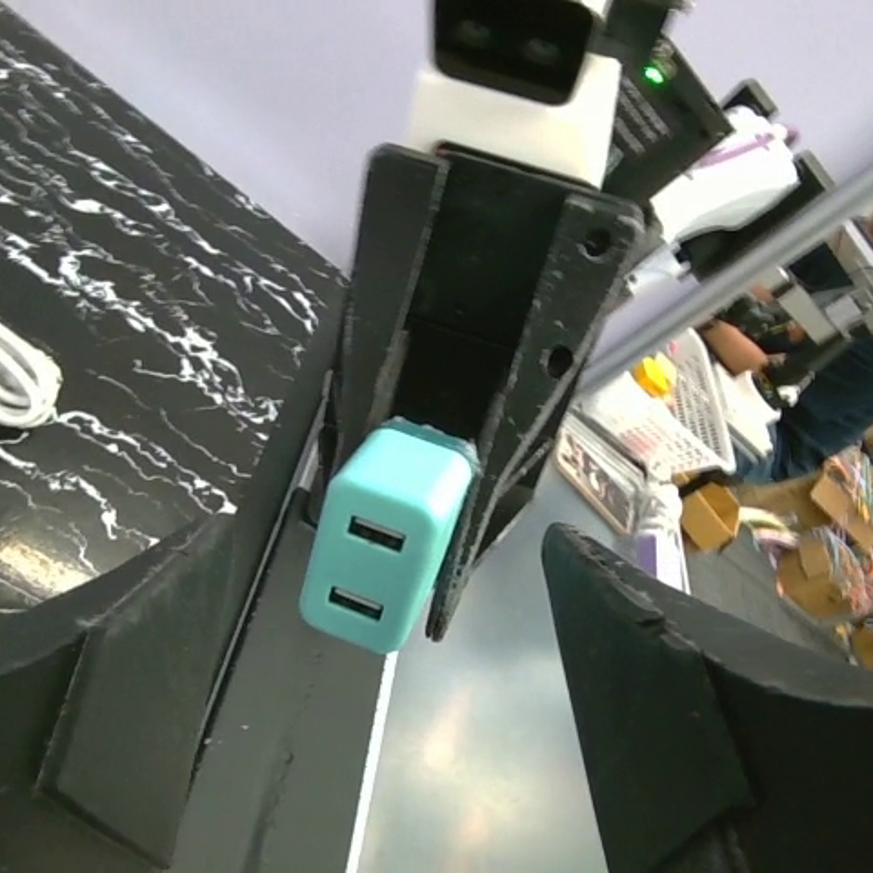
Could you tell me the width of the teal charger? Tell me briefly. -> Best guess: 2.7 centimeters.
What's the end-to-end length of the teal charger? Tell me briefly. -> About 5.4 centimeters.
